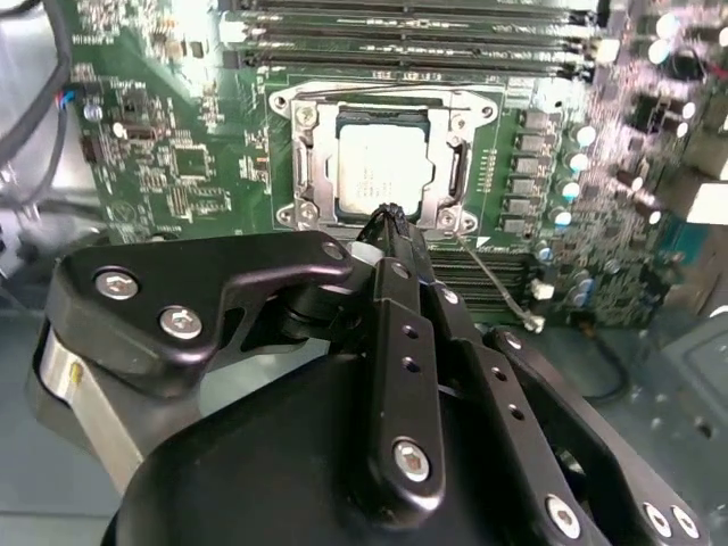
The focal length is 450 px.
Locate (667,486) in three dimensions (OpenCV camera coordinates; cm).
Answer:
(6.2, 4.4, 9.0)

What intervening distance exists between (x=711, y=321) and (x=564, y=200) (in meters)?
0.086

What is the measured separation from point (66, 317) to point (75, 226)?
22.4cm

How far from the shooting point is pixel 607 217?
9.10 inches

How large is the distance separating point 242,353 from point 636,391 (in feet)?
0.664

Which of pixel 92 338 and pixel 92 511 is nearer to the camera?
pixel 92 338

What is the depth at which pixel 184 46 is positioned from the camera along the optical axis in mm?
194

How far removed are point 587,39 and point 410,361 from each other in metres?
0.166

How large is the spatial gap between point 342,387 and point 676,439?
7.28 inches

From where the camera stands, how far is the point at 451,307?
0.123m

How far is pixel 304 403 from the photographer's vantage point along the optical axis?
0.246 feet

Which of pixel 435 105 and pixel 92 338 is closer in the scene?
pixel 92 338

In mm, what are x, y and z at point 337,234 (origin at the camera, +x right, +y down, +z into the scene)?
(-13, -18, 236)

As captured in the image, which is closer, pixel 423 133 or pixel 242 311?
pixel 242 311

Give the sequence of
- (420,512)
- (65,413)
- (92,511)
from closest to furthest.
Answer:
1. (420,512)
2. (65,413)
3. (92,511)

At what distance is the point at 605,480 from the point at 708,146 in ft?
0.592

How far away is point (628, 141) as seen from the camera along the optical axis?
211 millimetres

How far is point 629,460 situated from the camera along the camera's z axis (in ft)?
0.303

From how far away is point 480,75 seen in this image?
0.197m

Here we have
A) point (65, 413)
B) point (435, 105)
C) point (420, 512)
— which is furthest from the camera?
point (435, 105)

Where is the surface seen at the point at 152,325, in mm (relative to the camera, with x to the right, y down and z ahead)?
(-33, 9, 71)

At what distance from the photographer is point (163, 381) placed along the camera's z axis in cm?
7.0

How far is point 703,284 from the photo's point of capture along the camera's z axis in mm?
221
